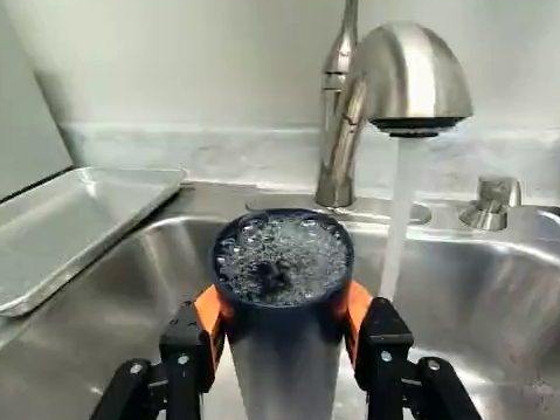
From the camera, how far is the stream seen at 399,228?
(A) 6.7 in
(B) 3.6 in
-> (A) 6.7 in
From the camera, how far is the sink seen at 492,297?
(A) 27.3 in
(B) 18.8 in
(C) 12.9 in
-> (C) 12.9 in
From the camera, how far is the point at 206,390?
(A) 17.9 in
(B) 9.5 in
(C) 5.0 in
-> (C) 5.0 in
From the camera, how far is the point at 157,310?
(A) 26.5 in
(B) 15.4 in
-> (B) 15.4 in
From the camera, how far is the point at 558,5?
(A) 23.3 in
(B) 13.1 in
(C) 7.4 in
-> (B) 13.1 in
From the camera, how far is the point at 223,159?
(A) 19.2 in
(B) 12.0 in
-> (A) 19.2 in
